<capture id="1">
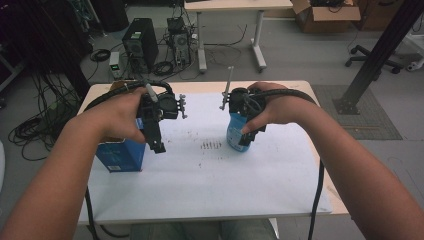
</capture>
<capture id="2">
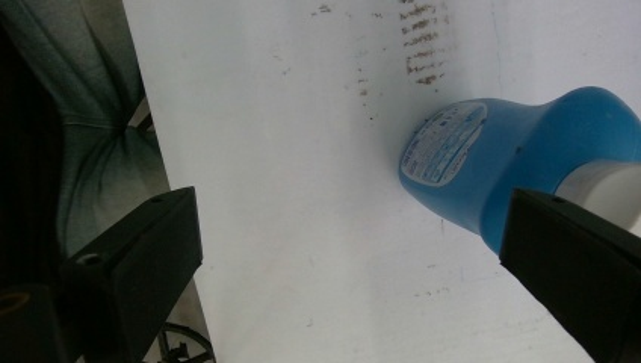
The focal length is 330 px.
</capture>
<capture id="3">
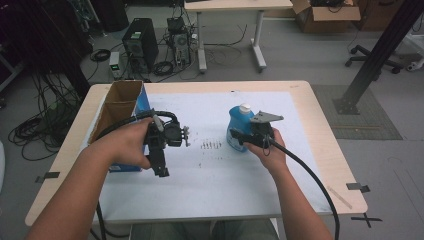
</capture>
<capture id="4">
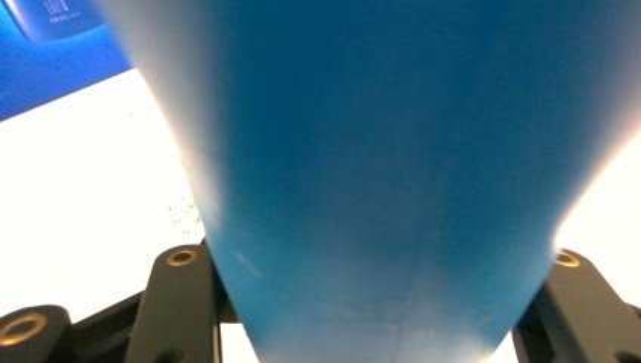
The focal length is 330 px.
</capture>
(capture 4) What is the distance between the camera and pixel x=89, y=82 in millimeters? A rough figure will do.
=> 308 mm.
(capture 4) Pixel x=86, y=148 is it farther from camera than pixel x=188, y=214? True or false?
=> True.
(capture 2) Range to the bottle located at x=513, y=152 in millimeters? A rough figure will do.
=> 150 mm.
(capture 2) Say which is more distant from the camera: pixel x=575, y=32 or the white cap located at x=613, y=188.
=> Pixel x=575, y=32.
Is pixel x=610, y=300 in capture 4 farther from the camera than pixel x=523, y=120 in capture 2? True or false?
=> False.
